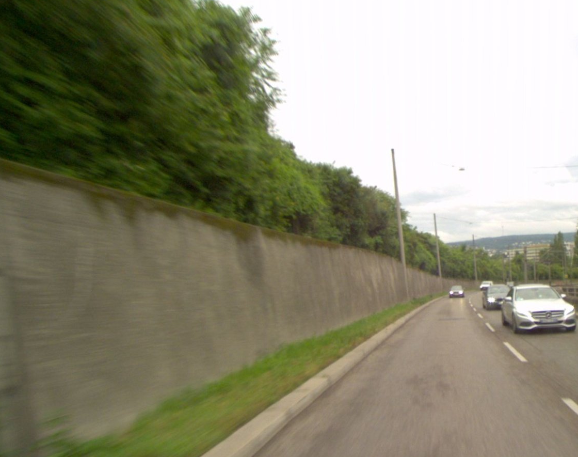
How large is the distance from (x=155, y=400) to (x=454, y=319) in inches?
592

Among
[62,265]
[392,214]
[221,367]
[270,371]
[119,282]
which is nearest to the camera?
[62,265]

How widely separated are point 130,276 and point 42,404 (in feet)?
5.80

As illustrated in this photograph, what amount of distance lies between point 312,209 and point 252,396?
1189 cm

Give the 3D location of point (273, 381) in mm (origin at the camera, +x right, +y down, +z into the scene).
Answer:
(-187, 2372, 7523)

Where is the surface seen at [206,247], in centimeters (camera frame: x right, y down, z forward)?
(-112, 32, 785)

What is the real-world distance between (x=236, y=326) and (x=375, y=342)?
542cm

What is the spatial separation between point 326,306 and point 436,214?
185ft

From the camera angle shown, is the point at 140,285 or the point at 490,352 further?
the point at 490,352

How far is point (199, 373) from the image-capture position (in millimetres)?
6883

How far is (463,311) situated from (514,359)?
53.2 ft

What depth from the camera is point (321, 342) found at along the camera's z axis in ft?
37.4

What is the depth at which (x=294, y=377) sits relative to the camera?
7629 mm

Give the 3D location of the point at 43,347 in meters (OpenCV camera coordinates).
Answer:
(-1.98, 1.06, 4.81)

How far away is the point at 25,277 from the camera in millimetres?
4834

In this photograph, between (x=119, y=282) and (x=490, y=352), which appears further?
(x=490, y=352)

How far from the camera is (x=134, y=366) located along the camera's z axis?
5757 millimetres

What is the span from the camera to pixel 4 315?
15.0 feet

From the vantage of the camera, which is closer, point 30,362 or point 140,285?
point 30,362

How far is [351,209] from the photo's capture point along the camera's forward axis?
81.1ft

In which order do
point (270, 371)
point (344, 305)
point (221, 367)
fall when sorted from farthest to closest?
point (344, 305)
point (270, 371)
point (221, 367)

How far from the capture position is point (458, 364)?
8.74 metres

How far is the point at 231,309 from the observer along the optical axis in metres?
8.19
